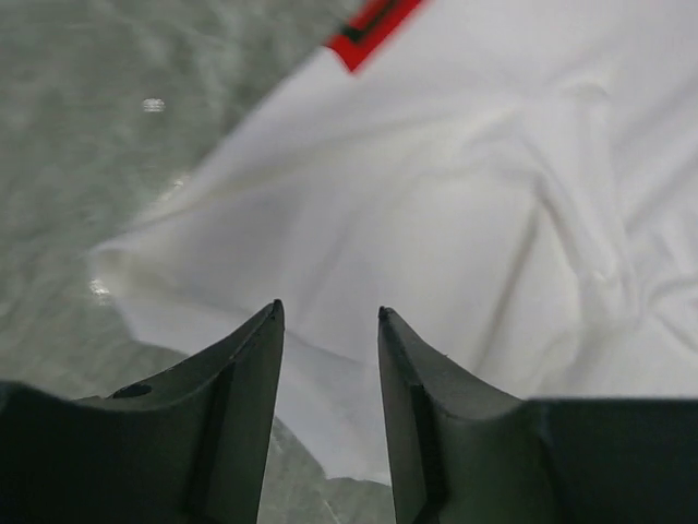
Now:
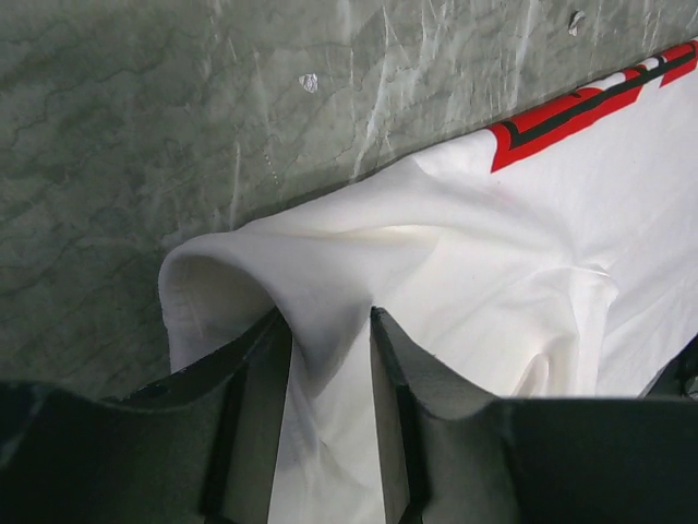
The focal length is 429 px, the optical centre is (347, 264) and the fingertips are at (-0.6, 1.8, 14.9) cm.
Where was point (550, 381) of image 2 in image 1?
[555, 224]
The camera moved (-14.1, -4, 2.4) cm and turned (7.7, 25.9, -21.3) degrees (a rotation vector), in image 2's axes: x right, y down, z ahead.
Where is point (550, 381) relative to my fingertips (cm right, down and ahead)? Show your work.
Match in image 1: (555, 224)
Lens distortion: small
Without the rotation = (555, 224) rotated by (-7.7, -25.9, 21.3) degrees = (341, 319)
Disparity in x = 341 - 550 = -209 px
Pixels from centre = 341 - 347 = -6 px
Depth = (focal length × move right - pixels from centre × move ahead) / disparity = (429 × (-14.1) - (-6) × 2.4) / (-209) = (-6048.9 - (-14.4)) / (-209) = -6034.5 / (-209) = 28.9 cm
Right of the camera ≈ 13.8 cm
Down from the camera ≈ 8.0 cm
From the fingertips = (right, down, depth) - fingertips = (13.8, 8.0, 28.9) - (-0.6, 1.8, 14.9) = (14.4, 6.2, 14.0) cm
Would closing now pinch that exact spot? no
